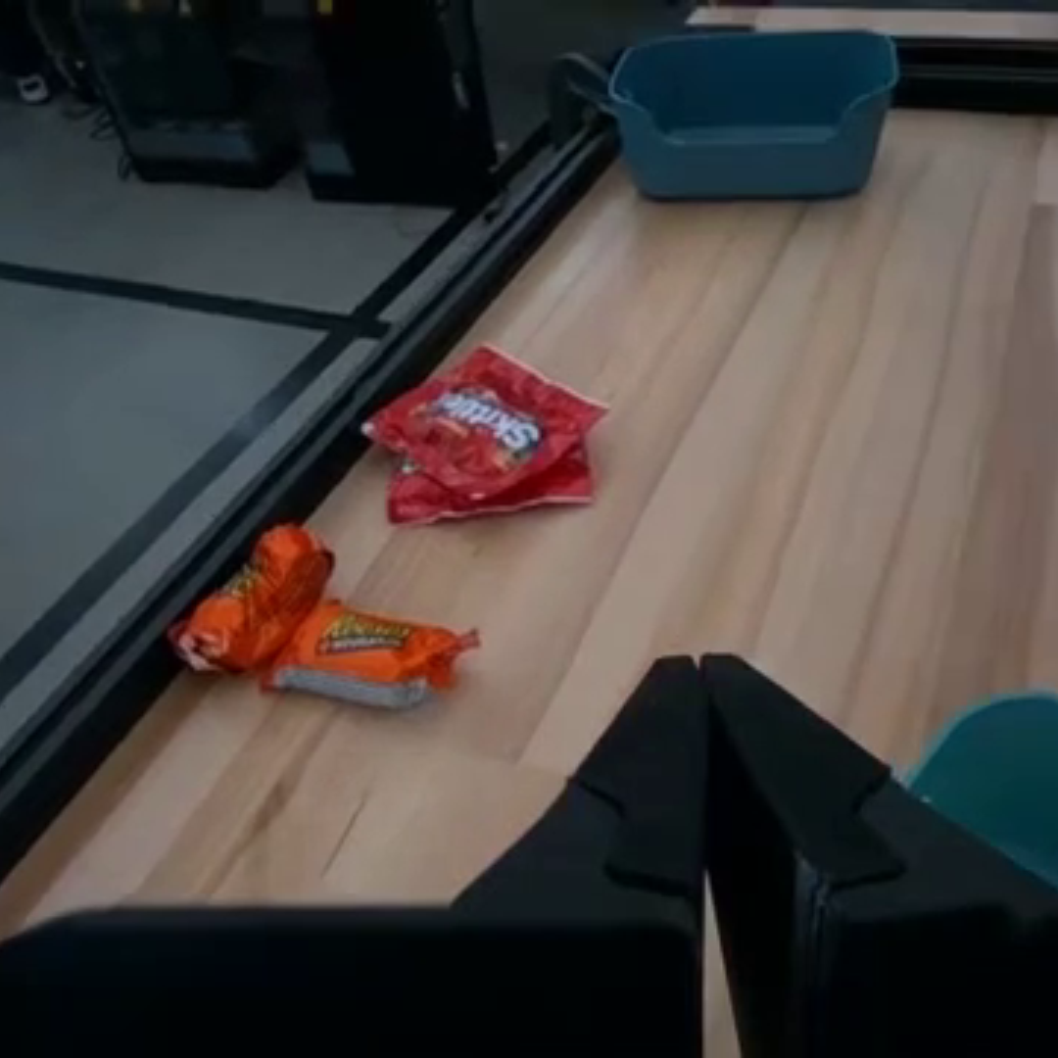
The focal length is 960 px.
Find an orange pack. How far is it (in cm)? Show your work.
Location: (233, 633)
Endpoints: (198, 669), (318, 545)
Size in pixels = sqrt((318 - 198)**2 + (669 - 545)**2) = 173 px
Real size ~ 5.8 cm
Depth = focal length * real size / size in pixels = 960 * 5.8 / 173 = 32.2 cm
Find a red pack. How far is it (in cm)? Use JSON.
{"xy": [489, 421], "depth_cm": 38.6}
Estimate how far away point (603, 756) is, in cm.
7.9
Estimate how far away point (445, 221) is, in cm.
243.9
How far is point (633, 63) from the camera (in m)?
0.565
